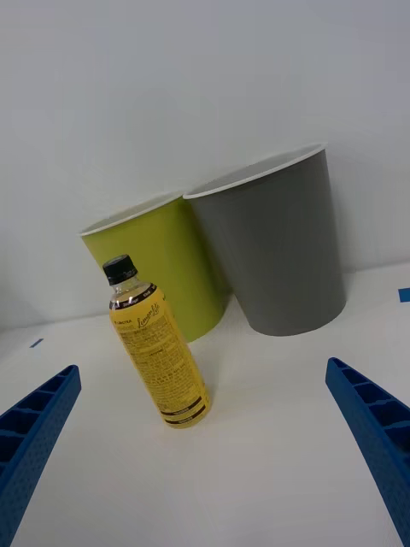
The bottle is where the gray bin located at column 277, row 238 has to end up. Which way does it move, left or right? left
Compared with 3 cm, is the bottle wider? yes
